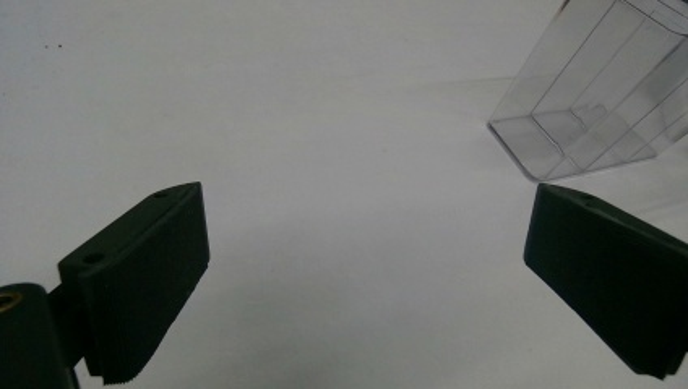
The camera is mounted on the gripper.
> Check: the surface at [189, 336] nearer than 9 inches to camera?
Yep.
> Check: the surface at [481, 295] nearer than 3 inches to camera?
Nope.
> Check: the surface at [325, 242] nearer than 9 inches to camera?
Yep.
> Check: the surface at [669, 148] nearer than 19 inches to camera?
Yep.
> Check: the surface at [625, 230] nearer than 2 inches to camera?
Nope.
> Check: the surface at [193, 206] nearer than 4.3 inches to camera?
Yep.
